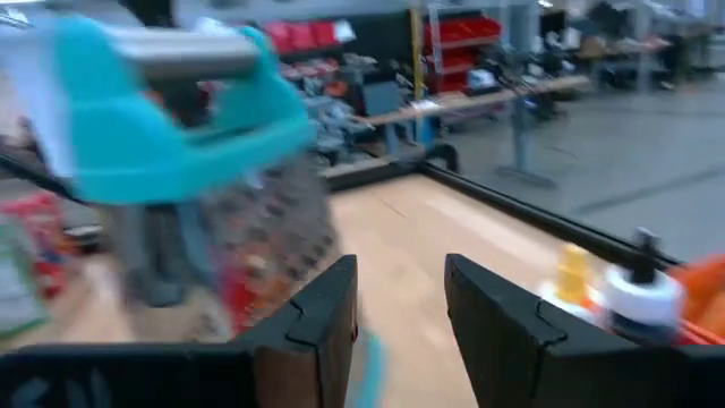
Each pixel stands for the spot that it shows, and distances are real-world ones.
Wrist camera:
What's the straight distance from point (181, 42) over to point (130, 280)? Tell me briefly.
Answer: 4.4 inches or so.
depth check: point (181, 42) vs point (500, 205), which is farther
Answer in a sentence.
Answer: It would be point (500, 205).
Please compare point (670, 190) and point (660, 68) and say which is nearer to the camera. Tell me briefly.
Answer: Point (670, 190).
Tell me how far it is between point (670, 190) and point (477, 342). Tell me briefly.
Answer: Roughly 121.8 inches.
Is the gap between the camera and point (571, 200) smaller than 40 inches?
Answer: no
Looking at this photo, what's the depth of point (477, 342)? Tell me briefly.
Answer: 3.2 inches from the camera.
